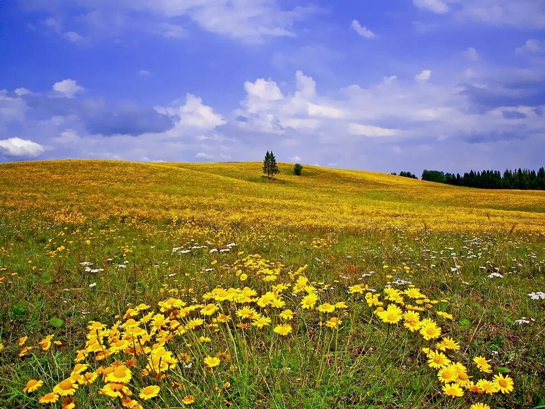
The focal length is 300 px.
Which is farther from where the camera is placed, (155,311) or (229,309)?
(155,311)

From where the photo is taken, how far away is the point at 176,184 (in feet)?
112

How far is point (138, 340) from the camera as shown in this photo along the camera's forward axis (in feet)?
7.73

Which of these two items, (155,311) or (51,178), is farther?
(51,178)

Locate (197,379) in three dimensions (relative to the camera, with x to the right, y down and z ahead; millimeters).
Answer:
(-688, 1607, 2777)

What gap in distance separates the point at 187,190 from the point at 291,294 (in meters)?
27.5

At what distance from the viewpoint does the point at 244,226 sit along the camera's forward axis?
15.7m

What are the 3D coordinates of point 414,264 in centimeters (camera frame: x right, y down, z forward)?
(372, 156, 791)

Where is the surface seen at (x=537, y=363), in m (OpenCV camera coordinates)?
(2.85, 1.71, 3.25)

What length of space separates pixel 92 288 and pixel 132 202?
17186mm

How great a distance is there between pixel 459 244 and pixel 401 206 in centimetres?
2108

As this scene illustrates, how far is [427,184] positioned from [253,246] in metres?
68.0

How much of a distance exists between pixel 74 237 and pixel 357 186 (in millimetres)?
51489

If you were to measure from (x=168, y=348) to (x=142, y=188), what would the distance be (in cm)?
2879

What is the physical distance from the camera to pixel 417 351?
12.4 feet

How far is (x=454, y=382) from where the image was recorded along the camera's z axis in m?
2.40

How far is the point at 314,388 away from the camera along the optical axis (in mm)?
2479

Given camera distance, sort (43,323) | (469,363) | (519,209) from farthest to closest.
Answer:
(519,209)
(43,323)
(469,363)

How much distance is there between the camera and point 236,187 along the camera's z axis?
36.8 metres

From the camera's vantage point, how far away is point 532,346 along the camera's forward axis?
3.58 metres

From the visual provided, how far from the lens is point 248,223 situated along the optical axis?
1634 cm

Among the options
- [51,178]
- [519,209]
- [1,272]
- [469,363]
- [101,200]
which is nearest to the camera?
[469,363]

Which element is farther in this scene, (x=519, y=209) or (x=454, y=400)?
(x=519, y=209)
